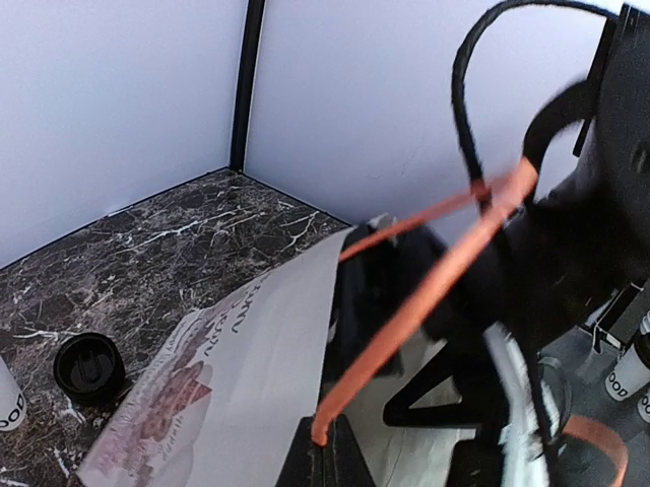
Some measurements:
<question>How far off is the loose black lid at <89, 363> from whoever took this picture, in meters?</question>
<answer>Approx. 0.346 meters.</answer>
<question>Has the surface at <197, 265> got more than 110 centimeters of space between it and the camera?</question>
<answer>No.</answer>
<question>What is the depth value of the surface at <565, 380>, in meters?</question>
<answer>Approx. 0.476 meters.</answer>
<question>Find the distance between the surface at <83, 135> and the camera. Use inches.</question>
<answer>Approx. 21.0 inches.</answer>
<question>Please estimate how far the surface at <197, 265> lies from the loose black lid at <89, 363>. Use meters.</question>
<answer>Approx. 0.261 meters.</answer>
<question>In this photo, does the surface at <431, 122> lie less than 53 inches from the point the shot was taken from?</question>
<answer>Yes.</answer>
